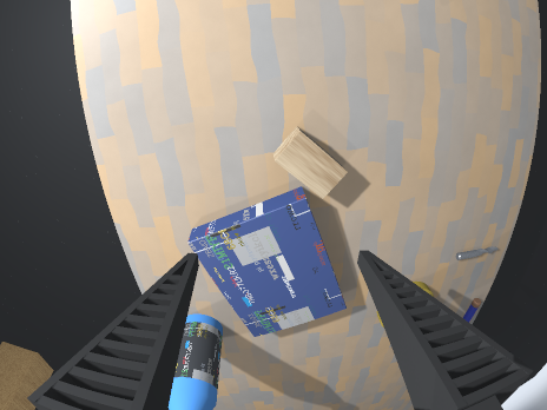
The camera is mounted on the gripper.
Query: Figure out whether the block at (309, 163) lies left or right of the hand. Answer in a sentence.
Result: Compared with the jaws, the block at (309, 163) is off to the right.
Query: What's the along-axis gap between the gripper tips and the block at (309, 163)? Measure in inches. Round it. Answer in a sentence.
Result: The remaining forward travel before the fingers are even with the block at (309, 163) is 6in.
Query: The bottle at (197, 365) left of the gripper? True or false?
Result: True.
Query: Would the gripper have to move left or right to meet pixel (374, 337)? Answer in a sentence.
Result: From the hand's current position, pixel (374, 337) is to the right.
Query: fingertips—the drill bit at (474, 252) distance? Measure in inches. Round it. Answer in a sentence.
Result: From the end effector fingertips to the drill bit at (474, 252) it is 15in.
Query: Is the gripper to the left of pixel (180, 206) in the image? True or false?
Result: False.
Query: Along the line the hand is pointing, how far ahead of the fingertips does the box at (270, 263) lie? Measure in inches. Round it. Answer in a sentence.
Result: Along where the gripper points, the separation between its tips and the box at (270, 263) is 6in.
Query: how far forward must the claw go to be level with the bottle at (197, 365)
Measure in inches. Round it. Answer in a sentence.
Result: Only counting the approach direction, the bottle at (197, 365) is forward of the fingertip plane by 4in.
